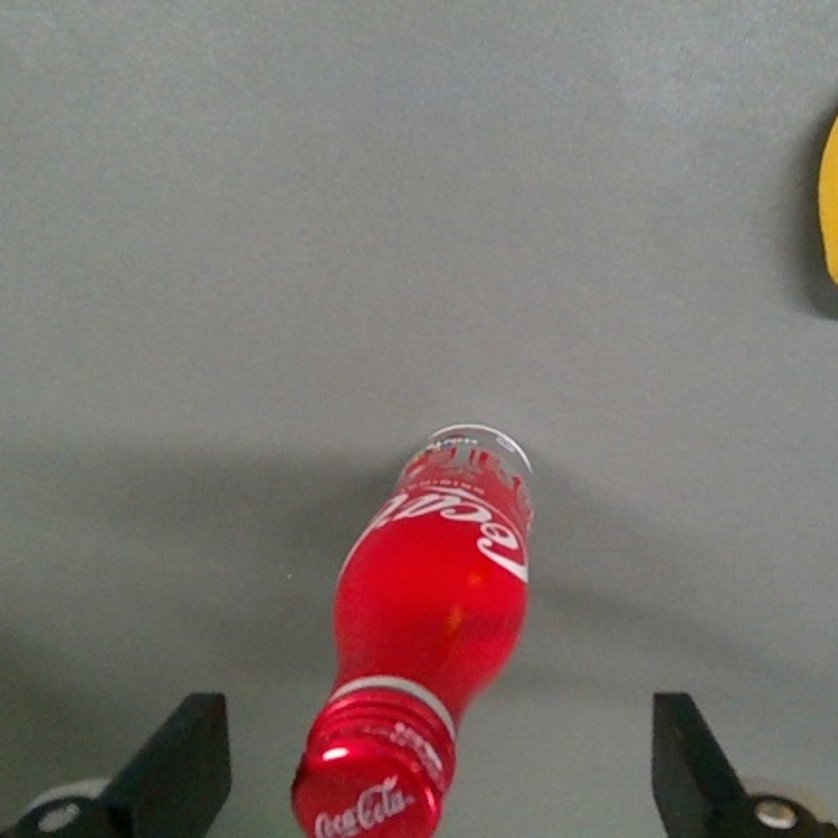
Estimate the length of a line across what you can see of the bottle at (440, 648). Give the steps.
Real span ≈ 4.0 cm
Edge pixels: (334, 625), (503, 663)
Span in the image = √((503 − 334)² + (663 − 625)²) = 173 px
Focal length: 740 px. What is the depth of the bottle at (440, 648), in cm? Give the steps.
Distance = focal length × real span ÷ span in the image = 740 × 4.0 ÷ 173 = 17.1 cm
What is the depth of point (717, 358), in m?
0.291
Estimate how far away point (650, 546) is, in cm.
31.2
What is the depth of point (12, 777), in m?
0.358
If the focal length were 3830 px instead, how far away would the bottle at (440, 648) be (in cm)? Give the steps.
Distance = focal length × real span ÷ span in the image = 3830 × 4.0 ÷ 173 = 88.6 cm
